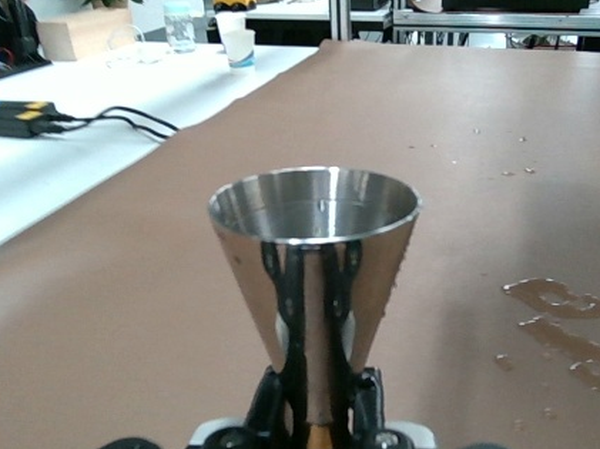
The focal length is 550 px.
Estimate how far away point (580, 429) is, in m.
0.322
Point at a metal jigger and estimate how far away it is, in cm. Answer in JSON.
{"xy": [309, 257], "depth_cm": 10.4}
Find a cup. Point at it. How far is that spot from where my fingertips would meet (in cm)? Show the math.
Where the fingertips would meet: at (321, 418), depth ≈ 16.4 cm
Cup: at (235, 40), depth ≈ 116.7 cm
Forward = object depth − fingertip depth = 116.7 − 16.4 = 100.3 cm
Right of the fingertips ≈ -24.5 cm
Down from the fingertips ≈ -42.0 cm
Total distance = √(forward² + right² + down²) = √(100.3² + (-24.5)² + (-42.0)²) = 111.5 cm
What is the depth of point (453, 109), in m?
0.885
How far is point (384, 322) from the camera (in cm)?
41.3
